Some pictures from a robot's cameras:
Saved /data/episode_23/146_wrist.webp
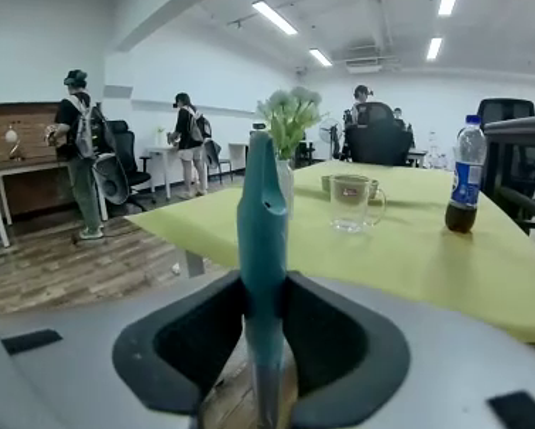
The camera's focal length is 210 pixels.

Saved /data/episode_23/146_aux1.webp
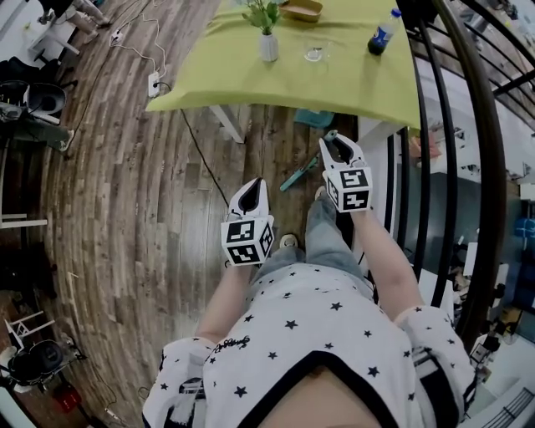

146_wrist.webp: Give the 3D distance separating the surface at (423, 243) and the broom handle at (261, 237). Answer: 0.41m.
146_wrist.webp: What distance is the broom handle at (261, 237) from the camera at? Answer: 0.09m.
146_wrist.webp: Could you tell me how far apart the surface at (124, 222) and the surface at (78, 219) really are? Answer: 0.68m.
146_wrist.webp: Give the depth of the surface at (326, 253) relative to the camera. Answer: 0.36m.
